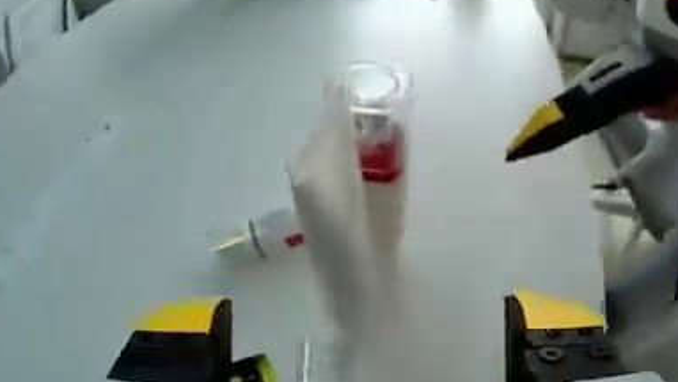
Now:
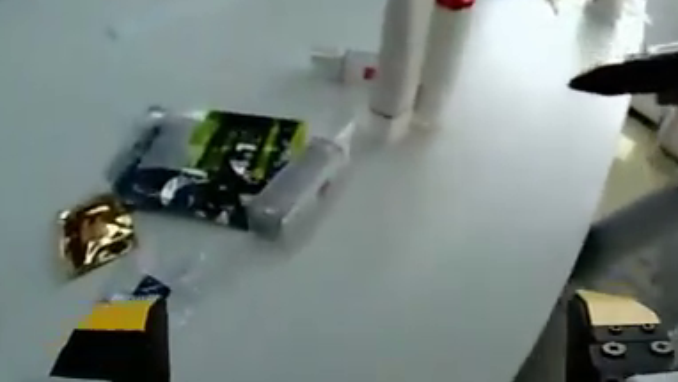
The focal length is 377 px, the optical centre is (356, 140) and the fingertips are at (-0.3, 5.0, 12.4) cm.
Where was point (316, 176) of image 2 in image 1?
out of view
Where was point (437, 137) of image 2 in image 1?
[407, 288]
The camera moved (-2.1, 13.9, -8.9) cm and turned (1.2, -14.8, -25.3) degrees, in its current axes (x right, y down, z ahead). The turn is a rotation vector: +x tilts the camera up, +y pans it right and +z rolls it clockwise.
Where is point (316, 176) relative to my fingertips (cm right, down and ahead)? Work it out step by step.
Match in image 1: out of view, so can't triangulate
Depth ≈ 25.4 cm
Right of the camera = (x − centre x) × depth / focal length = (316 − 356) × 25.4 / 377 = -2.7 cm
Down from the camera = (y − centre y) × depth / focal length = (176 − 140) × 25.4 / 377 = 2.4 cm
Offset = (right, down, depth) − fingertips = (-2.7, 2.4, 25.4) − (-0.3, 5.0, 12.4) = (-2.4, -2.6, 13.0) cm
Between the fingers? no
